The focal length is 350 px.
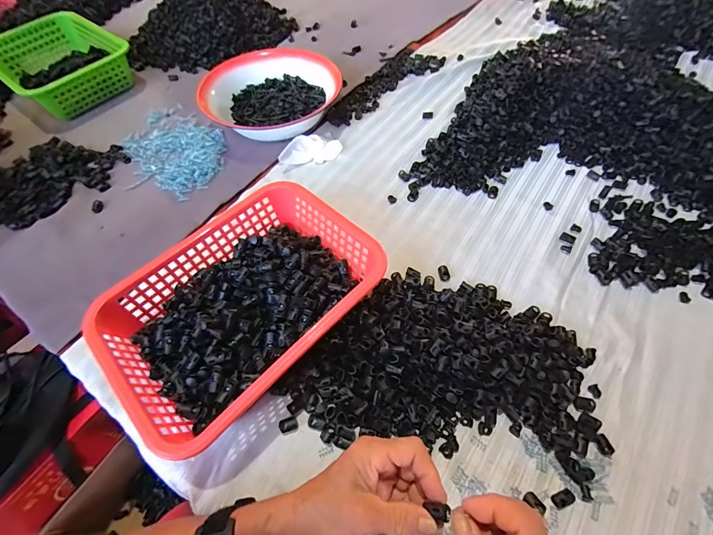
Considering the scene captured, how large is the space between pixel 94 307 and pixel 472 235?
48.8cm

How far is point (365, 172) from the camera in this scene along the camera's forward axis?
0.59m

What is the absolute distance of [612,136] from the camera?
1.887 ft

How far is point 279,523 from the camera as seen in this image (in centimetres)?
25.9

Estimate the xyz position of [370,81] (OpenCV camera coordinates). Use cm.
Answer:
(2.9, -38.0, 71.2)

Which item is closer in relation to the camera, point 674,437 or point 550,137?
point 674,437

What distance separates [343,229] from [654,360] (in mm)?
400

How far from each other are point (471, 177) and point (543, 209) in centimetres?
12.0

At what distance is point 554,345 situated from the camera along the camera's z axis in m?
0.40

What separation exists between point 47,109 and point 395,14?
78.1cm

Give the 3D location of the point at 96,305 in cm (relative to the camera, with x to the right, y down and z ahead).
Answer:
(-28.6, 4.1, 38.4)

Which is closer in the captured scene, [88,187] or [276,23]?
[88,187]

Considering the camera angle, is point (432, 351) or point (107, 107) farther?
point (107, 107)

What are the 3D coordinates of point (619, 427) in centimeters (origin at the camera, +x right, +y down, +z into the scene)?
(28.3, 17.2, 37.6)

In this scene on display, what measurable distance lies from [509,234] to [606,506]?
1.097 ft

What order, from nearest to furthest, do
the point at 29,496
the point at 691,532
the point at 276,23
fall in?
the point at 691,532
the point at 29,496
the point at 276,23

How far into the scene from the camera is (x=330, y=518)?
0.25 metres

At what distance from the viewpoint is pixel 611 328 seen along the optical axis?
1.420 feet

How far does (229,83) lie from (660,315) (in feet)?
2.57

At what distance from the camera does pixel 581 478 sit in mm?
349

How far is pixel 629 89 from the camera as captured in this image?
577 mm

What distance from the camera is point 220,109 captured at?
64.4 centimetres

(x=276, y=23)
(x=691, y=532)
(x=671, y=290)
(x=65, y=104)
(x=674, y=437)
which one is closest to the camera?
(x=691, y=532)
